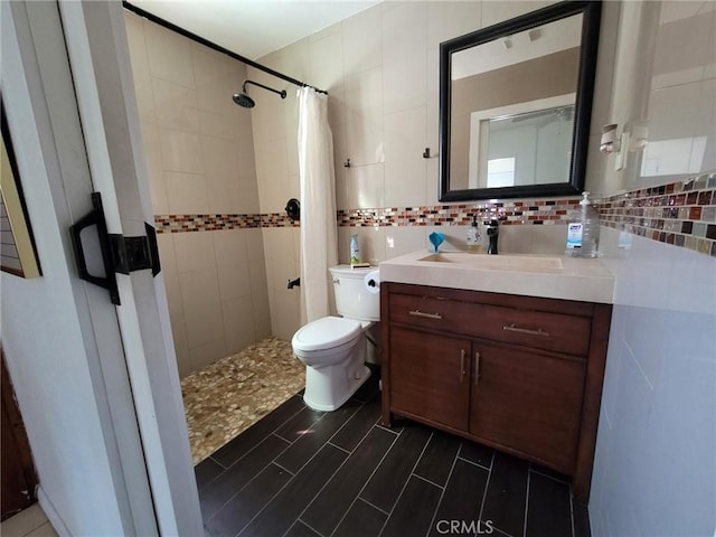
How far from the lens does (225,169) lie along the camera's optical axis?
216 cm

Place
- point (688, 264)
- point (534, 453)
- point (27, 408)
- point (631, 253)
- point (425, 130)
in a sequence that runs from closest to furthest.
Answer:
1. point (688, 264)
2. point (631, 253)
3. point (27, 408)
4. point (534, 453)
5. point (425, 130)

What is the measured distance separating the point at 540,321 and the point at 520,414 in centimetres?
39

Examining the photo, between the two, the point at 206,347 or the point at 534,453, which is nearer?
the point at 534,453

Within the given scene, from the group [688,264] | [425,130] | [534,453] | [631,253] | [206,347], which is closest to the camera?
[688,264]

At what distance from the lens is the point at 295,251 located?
7.59 ft

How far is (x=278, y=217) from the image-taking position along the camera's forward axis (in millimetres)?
2359

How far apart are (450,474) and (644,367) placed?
0.89m

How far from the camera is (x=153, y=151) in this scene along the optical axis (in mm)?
1764

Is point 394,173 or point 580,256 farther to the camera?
point 394,173

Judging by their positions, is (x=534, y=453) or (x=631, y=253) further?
(x=534, y=453)

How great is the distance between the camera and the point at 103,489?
0.60 m

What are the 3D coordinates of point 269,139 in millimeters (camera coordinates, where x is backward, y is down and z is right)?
(-2264, -1002, -690)

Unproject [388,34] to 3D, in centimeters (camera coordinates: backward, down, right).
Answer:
(-166, -133, 17)

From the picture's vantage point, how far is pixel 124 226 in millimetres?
455

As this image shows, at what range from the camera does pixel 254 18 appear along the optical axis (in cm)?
174

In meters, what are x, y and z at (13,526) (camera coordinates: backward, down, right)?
(-1.01, 0.90, -1.20)

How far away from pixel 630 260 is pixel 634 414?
0.38 metres

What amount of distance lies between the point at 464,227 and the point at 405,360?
800 millimetres

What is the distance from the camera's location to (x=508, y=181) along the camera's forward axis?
1.46 metres

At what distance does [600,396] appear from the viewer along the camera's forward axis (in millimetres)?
975

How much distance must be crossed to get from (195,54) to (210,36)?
0.51 feet

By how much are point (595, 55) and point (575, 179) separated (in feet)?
1.65
